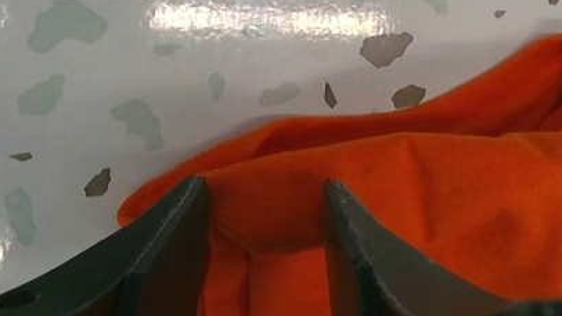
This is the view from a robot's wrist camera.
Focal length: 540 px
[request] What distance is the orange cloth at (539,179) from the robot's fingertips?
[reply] That's about 0.077 meters.
